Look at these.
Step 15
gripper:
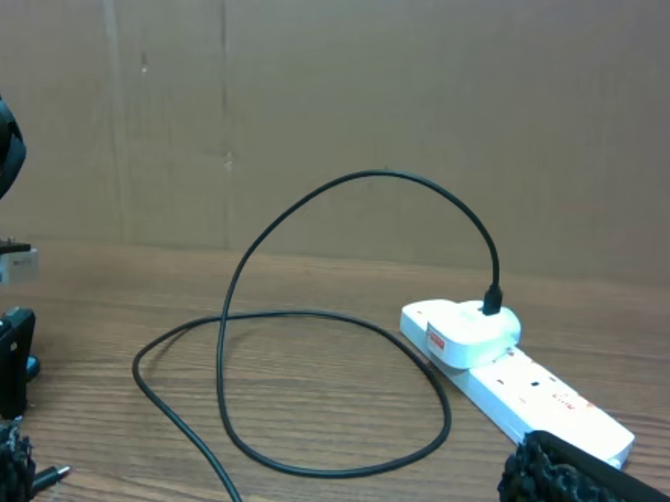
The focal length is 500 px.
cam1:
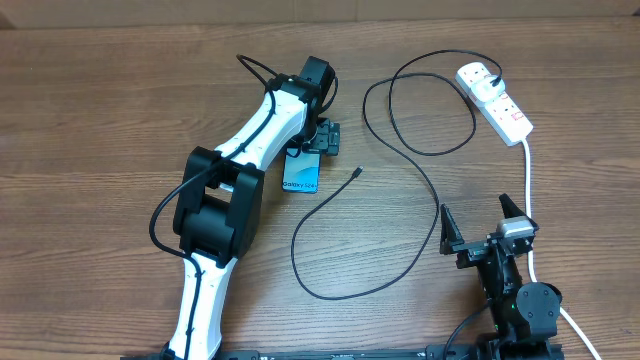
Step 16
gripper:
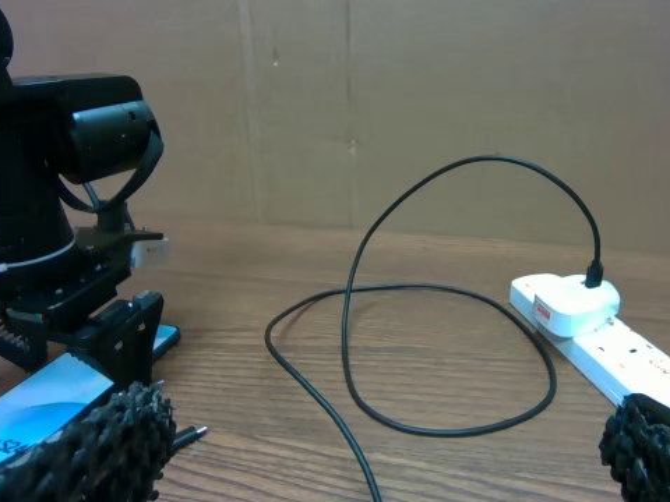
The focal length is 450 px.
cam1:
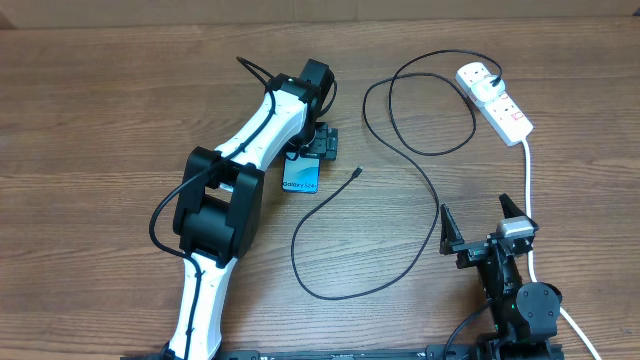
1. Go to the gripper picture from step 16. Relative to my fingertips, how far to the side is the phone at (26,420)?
Around 26.5 cm to the left.
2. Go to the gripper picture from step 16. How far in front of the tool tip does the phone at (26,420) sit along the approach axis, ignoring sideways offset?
Roughly 16.5 cm ahead of the tips.
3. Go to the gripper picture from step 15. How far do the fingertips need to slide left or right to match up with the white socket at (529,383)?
Maybe 18.1 cm to the right.
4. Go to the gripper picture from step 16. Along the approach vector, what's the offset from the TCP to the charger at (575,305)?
25.1 cm ahead.
